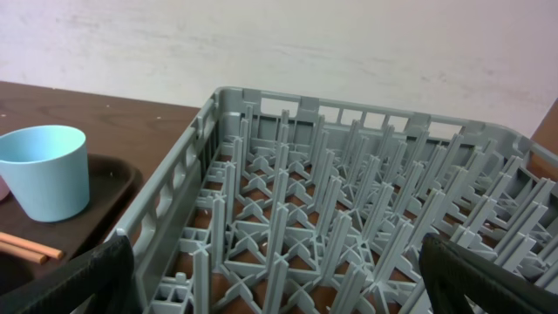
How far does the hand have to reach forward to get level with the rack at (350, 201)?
roughly 24.9 centimetres
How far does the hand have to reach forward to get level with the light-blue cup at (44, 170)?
roughly 15.6 centimetres
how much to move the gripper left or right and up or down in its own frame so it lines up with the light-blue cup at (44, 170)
21.5 centimetres left, 4.9 centimetres down
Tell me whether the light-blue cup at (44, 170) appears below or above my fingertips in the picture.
above
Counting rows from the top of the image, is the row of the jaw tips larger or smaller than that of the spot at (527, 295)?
smaller
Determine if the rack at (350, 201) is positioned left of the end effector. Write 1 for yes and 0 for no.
0
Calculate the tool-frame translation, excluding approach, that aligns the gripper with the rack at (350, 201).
9.7 centimetres right, 14.2 centimetres down
